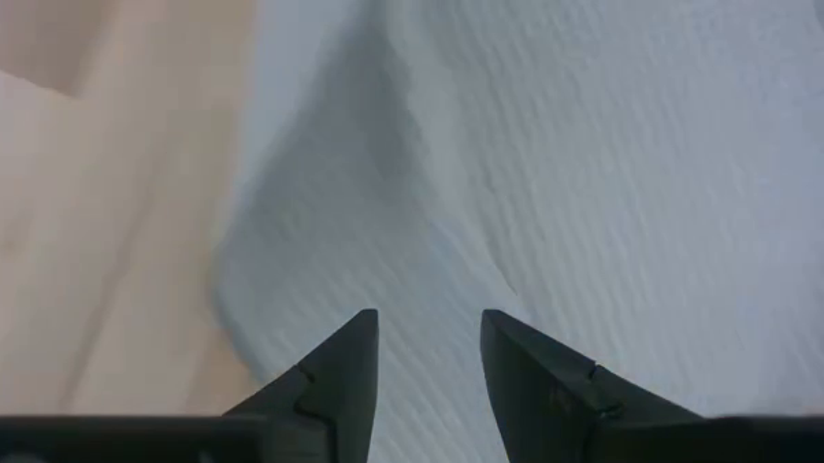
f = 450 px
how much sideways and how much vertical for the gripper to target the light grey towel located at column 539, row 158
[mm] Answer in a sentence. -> To face the light grey towel located at column 539, row 158 head-on, the hand should translate 58 mm right and 24 mm up.
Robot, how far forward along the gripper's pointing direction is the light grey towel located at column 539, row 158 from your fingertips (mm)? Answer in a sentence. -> The axial distance from the jaws to the light grey towel located at column 539, row 158 is 108 mm.
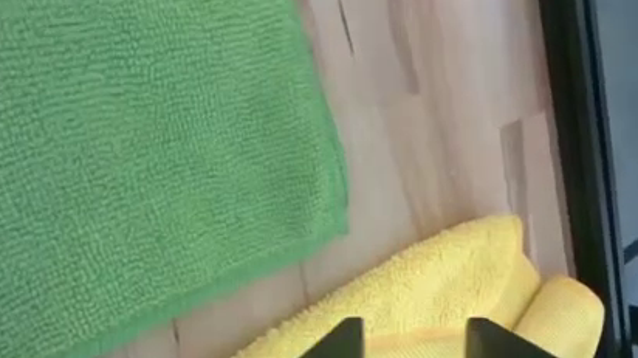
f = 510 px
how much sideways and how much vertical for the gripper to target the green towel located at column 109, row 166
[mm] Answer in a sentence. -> To face the green towel located at column 109, row 166 head-on, the hand should translate 83 mm left and 28 mm up.
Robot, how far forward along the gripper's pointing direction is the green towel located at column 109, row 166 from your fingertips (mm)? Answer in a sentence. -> The axial distance from the jaws to the green towel located at column 109, row 166 is 43 mm.
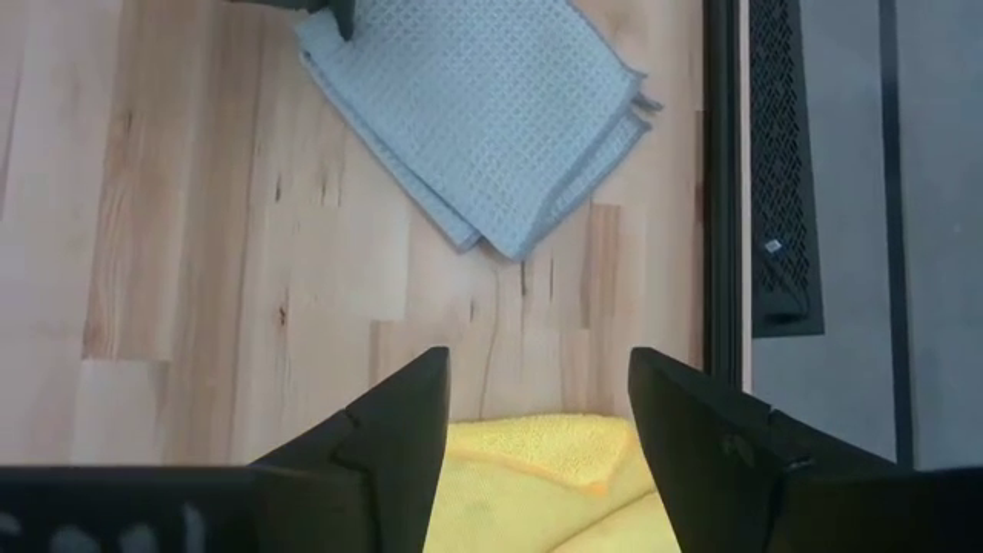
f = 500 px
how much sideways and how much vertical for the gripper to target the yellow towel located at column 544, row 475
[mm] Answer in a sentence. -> To face the yellow towel located at column 544, row 475 head-on, the hand should translate 22 mm right and 183 mm down.
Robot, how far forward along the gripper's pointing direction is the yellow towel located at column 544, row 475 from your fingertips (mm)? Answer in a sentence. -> The axial distance from the jaws to the yellow towel located at column 544, row 475 is 169 mm.
